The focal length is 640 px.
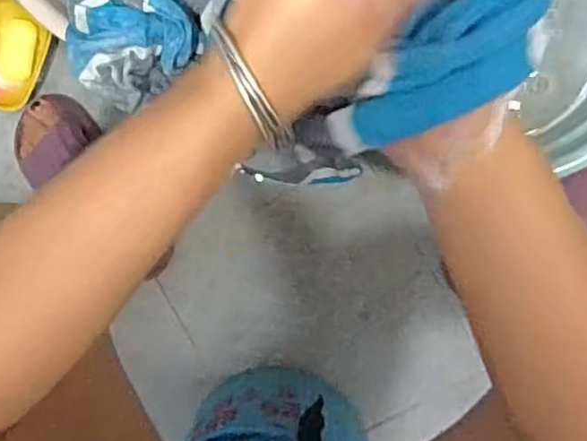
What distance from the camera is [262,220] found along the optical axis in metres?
0.795

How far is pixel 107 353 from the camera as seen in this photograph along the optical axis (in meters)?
0.437

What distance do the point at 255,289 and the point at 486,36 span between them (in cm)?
63.0

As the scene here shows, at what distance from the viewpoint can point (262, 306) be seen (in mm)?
823

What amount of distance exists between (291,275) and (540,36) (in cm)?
39.2

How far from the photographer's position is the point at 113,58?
528 millimetres

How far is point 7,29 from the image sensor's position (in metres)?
0.715

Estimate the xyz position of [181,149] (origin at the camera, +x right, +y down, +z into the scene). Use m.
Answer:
(-0.046, -0.029, 0.252)

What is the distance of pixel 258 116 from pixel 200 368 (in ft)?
2.086

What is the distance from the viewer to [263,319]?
827mm

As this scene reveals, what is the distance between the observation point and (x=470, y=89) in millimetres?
230

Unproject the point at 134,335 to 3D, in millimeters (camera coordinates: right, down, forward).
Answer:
(-217, 148, 860)

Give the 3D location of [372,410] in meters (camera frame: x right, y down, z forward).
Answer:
(0.087, 0.220, 0.821)

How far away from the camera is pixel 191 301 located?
0.816 metres

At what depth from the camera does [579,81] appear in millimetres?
676
